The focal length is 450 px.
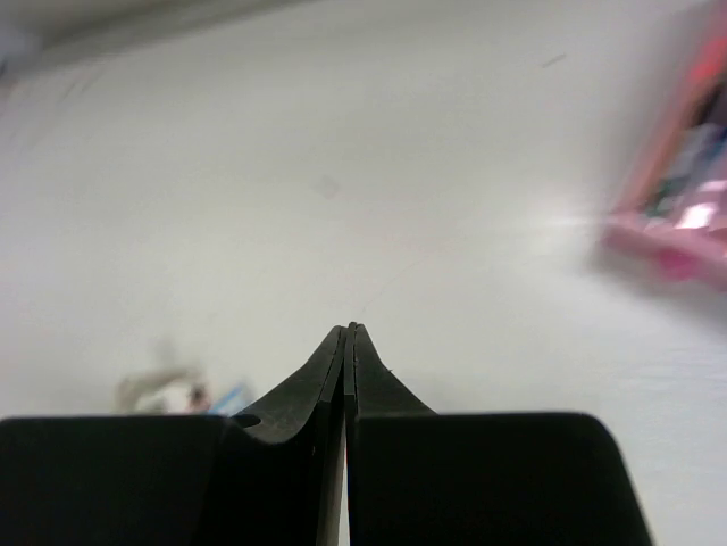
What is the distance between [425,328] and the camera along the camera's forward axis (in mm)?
312

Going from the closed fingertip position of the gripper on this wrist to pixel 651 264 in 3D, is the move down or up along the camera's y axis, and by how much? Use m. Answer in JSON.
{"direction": "up", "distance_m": 0.026}

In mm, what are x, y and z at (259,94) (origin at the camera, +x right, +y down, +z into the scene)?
(-92, -157, 387)

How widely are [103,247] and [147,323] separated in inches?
3.95

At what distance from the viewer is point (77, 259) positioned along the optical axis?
0.46 m

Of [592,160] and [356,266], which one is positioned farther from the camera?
[356,266]

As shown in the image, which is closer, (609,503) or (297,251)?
(609,503)

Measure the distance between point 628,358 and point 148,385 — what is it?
0.35 m

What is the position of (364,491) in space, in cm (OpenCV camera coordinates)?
(0.0, 1.5, 3.0)

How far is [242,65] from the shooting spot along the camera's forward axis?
39.9cm

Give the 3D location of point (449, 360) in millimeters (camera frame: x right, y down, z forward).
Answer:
(56, 56, 304)

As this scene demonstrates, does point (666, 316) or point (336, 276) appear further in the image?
point (336, 276)

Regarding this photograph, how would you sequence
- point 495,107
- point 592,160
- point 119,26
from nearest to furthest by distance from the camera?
point 592,160 → point 495,107 → point 119,26

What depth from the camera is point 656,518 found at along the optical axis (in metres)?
0.25

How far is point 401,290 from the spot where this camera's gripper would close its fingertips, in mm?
175

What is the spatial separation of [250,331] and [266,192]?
0.12 metres

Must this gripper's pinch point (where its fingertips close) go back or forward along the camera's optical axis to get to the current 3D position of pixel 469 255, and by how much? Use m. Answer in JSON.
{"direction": "forward", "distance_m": 0.156}

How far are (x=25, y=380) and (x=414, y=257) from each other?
0.45m

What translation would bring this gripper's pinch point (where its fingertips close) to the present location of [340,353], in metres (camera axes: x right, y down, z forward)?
(-0.001, 0.000, -0.035)

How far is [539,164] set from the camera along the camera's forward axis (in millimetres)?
292

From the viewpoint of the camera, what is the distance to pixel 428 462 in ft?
0.10

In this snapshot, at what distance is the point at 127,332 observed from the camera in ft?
1.39

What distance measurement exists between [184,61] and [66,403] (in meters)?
0.36

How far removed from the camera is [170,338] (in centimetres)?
40.2

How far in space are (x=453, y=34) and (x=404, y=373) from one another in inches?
9.68

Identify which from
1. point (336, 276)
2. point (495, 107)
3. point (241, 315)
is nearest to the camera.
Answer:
point (495, 107)

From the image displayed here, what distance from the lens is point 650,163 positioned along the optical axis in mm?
260
